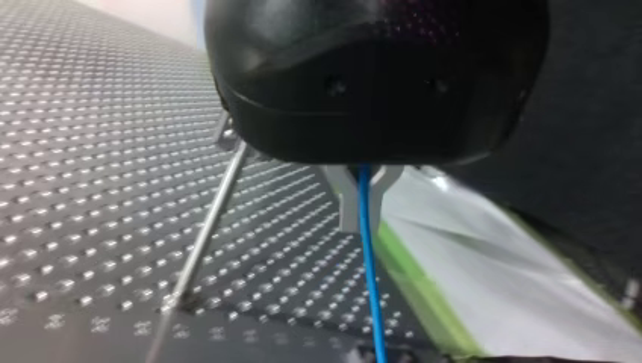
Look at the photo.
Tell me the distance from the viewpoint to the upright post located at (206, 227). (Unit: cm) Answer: 24.5 cm
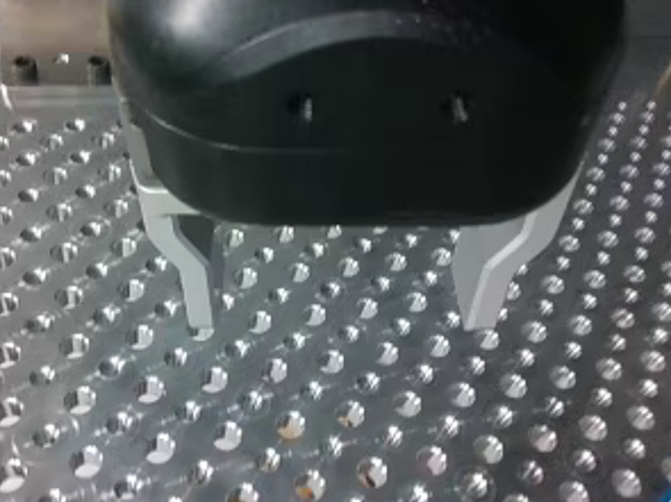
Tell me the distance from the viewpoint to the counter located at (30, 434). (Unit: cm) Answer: 19.1 cm
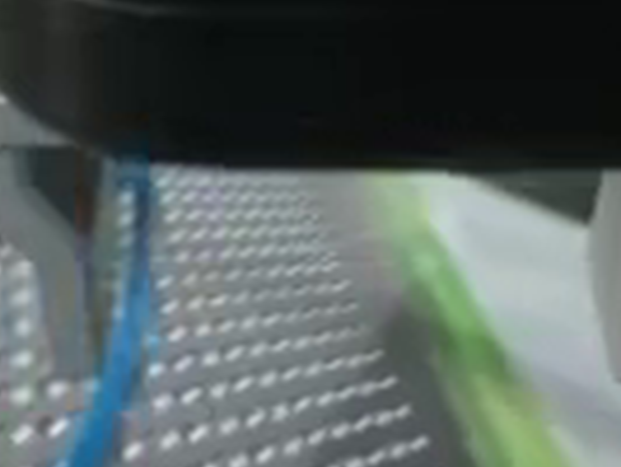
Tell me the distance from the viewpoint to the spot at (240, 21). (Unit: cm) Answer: 8.3 cm
